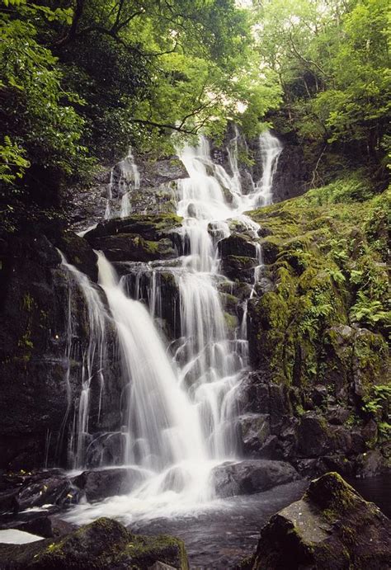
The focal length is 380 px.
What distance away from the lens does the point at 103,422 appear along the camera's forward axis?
8664mm

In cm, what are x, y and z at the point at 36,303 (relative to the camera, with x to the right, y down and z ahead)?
(-357, 41, 845)

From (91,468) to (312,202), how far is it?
14.1m

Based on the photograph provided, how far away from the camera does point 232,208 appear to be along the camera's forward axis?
2000 centimetres

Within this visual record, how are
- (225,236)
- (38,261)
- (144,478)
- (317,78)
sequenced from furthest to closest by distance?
(317,78), (225,236), (38,261), (144,478)

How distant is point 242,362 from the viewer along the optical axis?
404 inches

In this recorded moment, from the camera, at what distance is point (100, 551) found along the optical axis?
349 centimetres

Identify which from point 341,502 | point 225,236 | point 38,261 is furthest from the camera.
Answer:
point 225,236

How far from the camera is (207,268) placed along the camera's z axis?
13508 mm

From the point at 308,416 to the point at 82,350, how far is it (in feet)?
17.9

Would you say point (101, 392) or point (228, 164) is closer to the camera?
point (101, 392)

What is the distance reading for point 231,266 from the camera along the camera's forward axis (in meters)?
12.8

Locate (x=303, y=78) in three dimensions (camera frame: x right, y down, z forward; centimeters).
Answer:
(689, -1320, 2408)

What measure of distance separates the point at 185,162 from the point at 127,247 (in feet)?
34.9

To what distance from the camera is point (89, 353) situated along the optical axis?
9047 millimetres

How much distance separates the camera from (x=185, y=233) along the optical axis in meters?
14.5

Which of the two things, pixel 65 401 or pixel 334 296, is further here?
pixel 334 296

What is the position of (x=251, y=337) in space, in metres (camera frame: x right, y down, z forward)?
(1.54, 1.46, 10.38)

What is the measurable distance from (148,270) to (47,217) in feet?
12.2

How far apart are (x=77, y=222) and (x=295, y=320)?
11.5 meters

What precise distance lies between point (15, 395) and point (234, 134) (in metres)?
22.7

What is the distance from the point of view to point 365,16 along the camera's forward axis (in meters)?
14.8

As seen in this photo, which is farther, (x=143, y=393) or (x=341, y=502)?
(x=143, y=393)
